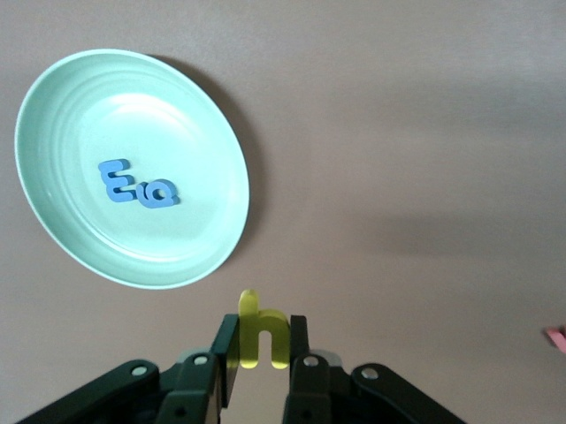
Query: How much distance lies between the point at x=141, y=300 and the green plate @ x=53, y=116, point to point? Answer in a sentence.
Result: As the crow flies, the point at x=141, y=300 to the green plate @ x=53, y=116 is 19.1 centimetres.
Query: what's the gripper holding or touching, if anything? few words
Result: a yellow letter n
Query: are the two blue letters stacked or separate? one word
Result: separate
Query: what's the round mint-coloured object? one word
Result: plate
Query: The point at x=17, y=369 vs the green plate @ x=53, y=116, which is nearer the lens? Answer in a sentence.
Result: Of the green plate @ x=53, y=116 and the point at x=17, y=369, the one nearer the lens is the green plate @ x=53, y=116.
